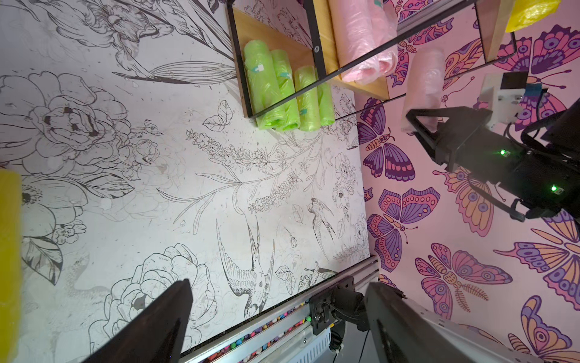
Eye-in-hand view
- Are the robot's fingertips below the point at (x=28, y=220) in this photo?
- yes
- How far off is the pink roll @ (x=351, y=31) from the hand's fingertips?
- 12.6 in
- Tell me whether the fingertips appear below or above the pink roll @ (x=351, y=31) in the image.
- below
